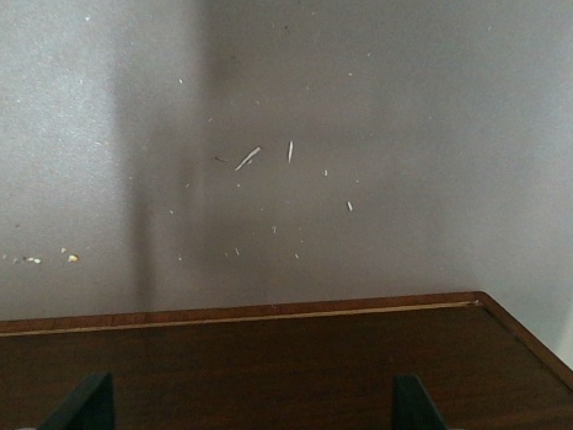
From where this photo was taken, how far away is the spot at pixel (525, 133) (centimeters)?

27.6

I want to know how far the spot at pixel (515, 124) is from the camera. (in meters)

0.273

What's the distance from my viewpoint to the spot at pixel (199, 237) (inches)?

10.1

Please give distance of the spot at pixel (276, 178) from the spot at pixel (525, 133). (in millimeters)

149

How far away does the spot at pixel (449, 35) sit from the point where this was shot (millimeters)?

244

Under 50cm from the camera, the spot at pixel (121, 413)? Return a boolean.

true

